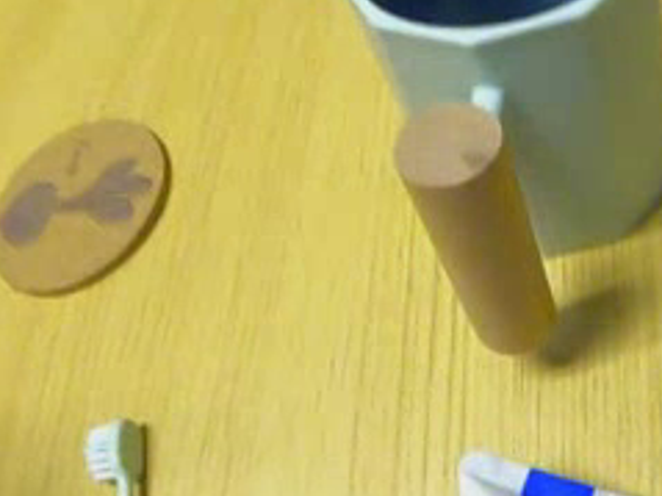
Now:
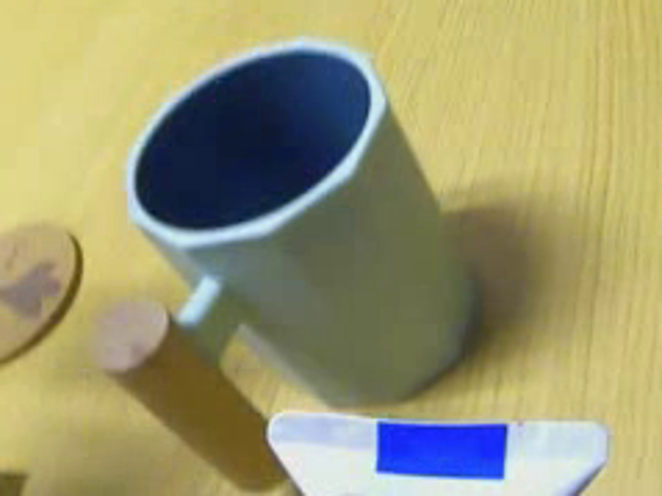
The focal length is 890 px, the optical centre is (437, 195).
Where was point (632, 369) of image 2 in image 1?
out of view
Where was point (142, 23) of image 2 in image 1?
out of view
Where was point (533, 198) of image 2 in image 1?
out of view
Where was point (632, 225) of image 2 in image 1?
out of view
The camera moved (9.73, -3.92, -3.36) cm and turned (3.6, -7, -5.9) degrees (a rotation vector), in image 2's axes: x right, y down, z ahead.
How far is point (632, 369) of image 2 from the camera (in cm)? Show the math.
Same point in image 1: out of view, so can't triangulate
Depth by eye ≈ 26.8 cm
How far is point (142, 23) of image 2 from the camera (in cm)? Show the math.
Same point in image 1: out of view, so can't triangulate
Depth by eye ≈ 50.1 cm
